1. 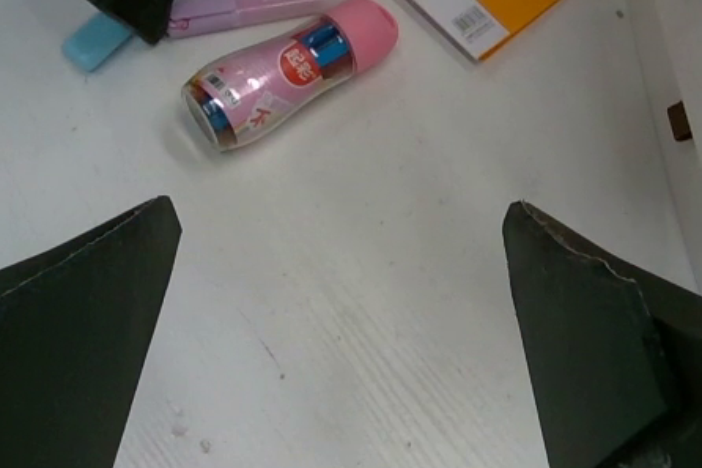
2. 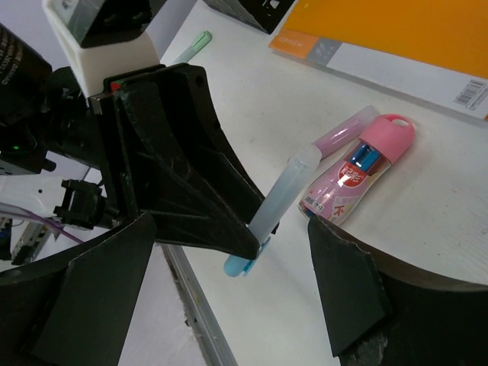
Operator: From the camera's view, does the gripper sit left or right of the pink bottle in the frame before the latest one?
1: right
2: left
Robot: 1
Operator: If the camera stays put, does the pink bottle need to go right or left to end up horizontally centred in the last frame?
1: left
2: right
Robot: 1
